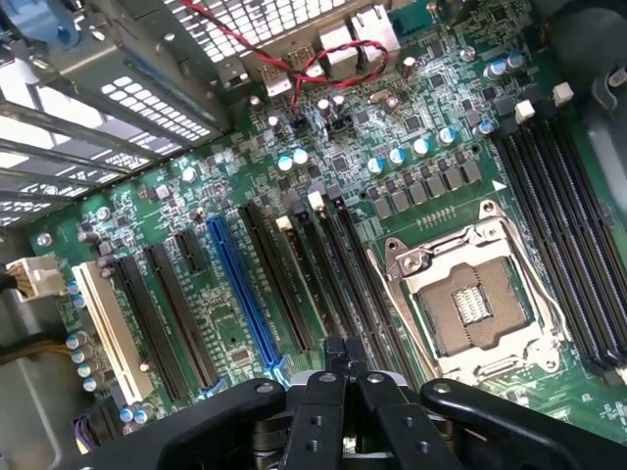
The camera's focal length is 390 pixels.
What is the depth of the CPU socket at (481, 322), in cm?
21.6
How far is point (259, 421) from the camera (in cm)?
9.7
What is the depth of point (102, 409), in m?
0.223
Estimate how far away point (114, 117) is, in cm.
15.3
